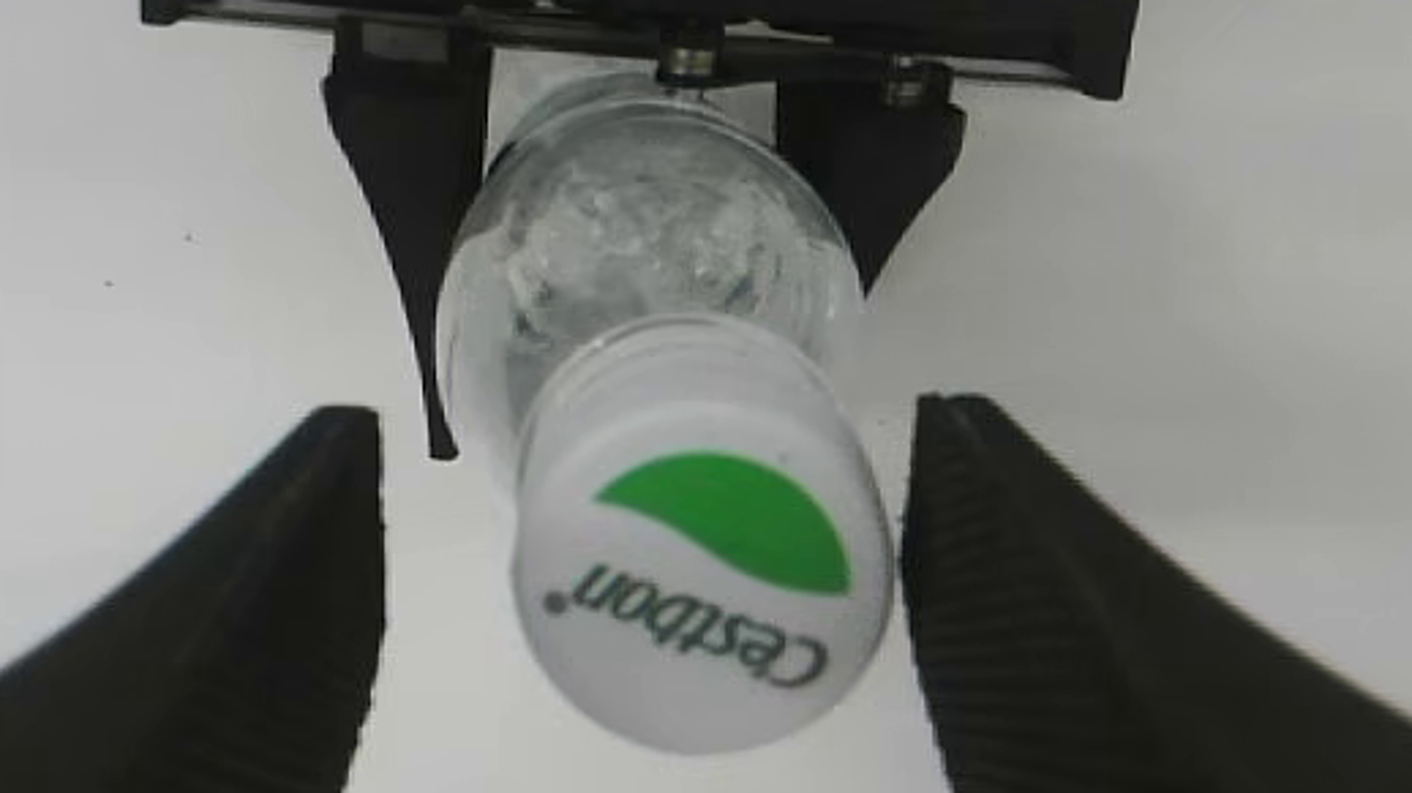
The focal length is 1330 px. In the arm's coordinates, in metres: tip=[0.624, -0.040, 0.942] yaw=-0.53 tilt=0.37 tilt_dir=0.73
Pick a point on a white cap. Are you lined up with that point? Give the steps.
White cap: pixel (704, 557)
Going straight down, the gripper lands at: (653, 500)
Gap right in the image ≈ 0.001 m
Gap up in the image ≈ 0.002 m
Image right, in the arm's axes = (cos(yaw), sin(yaw)) = (cos(-0.53), sin(-0.53)) = (0.863, -0.506)
Image up, in the arm's axes = (-sin(yaw), cos(yaw)) = (0.506, 0.863)
Move = gap right * image right + gap up * image up = 0.001 * (0.863, -0.506) + 0.002 * (0.506, 0.863) = (0.002, 0.001) m
New position = tip + move = (0.624, -0.040) + (0.002, 0.001) = (0.626, -0.039) m
Distance to move = sqrt(0.002^2 + 0.001^2) = 0.002 m
Lined up (within 0.02 m)? 0.002 < 0.02, so yes
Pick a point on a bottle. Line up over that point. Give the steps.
Bottle: pixel (680, 322)
Going straight down, the gripper lands at: (653, 500)
Gap right in the image ≈ 0.002 m
Gap up in the image ≈ 0.017 m
Image right, in the arm's axes = (cos(yaw), sin(yaw)) = (cos(-0.53), sin(-0.53)) = (0.863, -0.506)
Image up, in the arm's axes = (-sin(yaw), cos(yaw)) = (0.506, 0.863)
Move = gap right * image right + gap up * image up = 0.002 * (0.863, -0.506) + 0.017 * (0.506, 0.863) = (0.010, 0.014) m
New position = tip + move = (0.624, -0.040) + (0.010, 0.014) = (0.634, -0.026) m
Distance to move = sqrt(0.010^2 + 0.014^2) = 0.017 m
Already lined up (within 0.02 m)? 0.017 < 0.02, so yes
